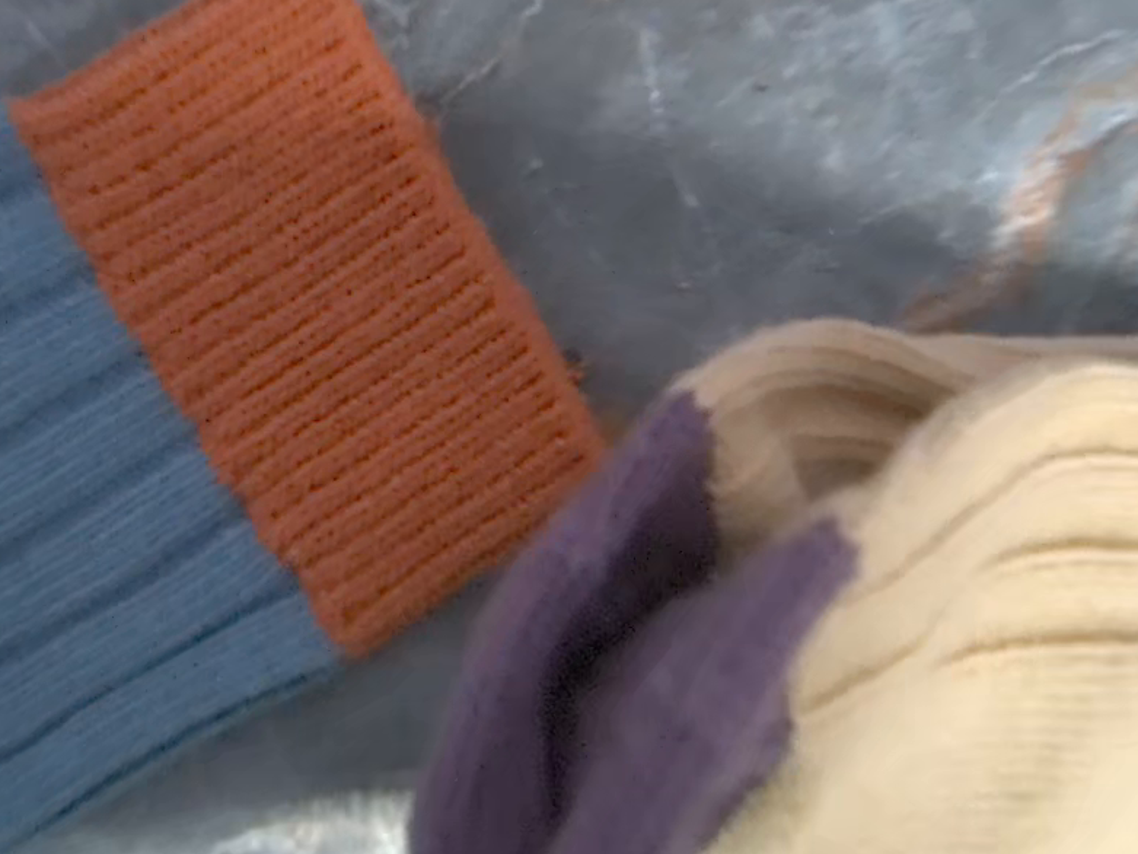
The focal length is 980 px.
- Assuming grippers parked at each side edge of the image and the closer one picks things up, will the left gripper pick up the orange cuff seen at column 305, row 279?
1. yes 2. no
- 1
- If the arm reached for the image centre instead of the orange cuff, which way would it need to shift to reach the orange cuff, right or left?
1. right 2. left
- 2
